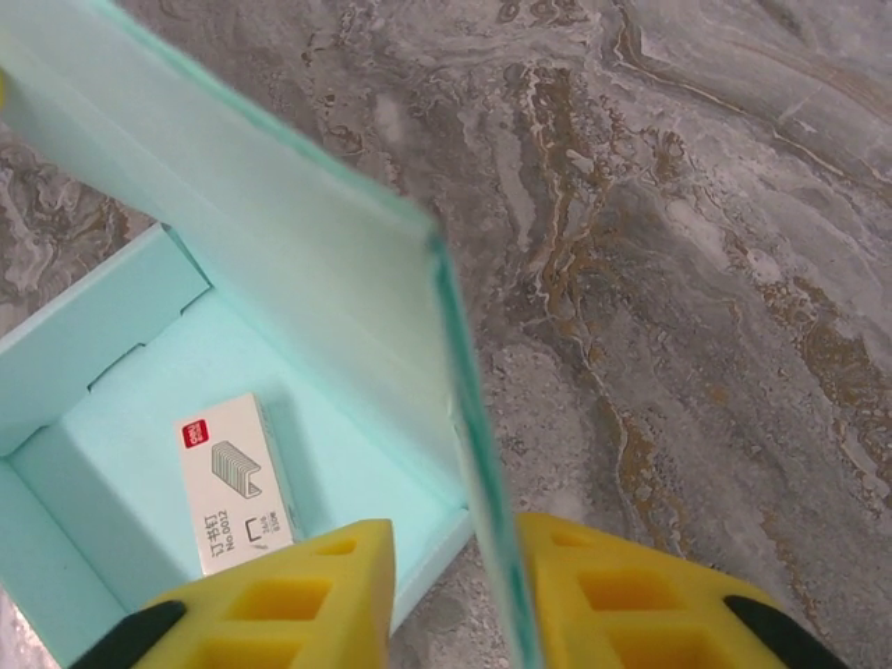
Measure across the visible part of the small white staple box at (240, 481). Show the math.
Real size: about 3.1 cm
Edge pixels: (186, 492), (277, 474)
Size in pixels = sqrt((277 - 186)^2 + (492 - 474)^2) = 93 px
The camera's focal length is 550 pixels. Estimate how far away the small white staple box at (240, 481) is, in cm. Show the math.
Distance from the camera = focal length * real size / size in pixels = 550 * 3.1 / 93 = 18.3 cm
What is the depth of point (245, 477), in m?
0.183
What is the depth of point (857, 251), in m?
0.235
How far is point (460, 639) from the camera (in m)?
0.178
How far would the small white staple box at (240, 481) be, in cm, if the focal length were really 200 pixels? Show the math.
Distance from the camera = focal length * real size / size in pixels = 200 * 3.1 / 93 = 6.7 cm
